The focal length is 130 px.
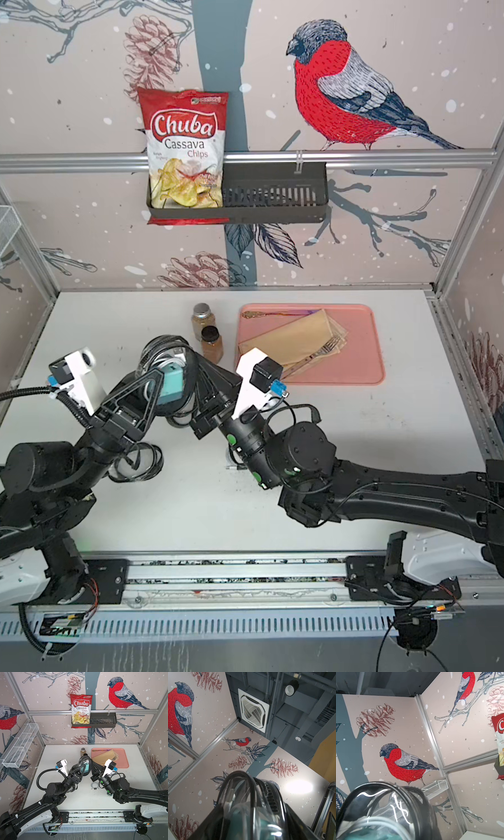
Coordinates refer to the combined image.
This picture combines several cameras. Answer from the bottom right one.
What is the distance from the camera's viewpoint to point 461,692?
68.1 cm

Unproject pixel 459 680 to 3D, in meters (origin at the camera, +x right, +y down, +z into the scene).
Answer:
(0.217, -0.380, 0.676)

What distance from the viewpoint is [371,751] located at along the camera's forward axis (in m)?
0.672

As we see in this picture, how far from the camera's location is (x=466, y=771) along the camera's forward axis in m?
0.745

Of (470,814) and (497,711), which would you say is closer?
(497,711)

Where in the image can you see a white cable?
(392, 826)

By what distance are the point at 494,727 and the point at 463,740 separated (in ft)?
0.693

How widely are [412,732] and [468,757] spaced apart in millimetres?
379

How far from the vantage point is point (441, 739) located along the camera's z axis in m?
0.848

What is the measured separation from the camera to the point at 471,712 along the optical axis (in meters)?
0.653

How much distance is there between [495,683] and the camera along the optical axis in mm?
545

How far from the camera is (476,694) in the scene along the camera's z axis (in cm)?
61.9

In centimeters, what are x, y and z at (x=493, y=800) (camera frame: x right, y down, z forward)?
(40.7, 23.0, 64.4)

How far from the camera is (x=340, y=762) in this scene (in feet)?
1.936

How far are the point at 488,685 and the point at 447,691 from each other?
239mm

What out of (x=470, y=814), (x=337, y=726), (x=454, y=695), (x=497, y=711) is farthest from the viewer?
(x=470, y=814)

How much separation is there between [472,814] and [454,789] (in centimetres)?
18.4

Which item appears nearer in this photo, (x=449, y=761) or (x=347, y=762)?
(x=347, y=762)
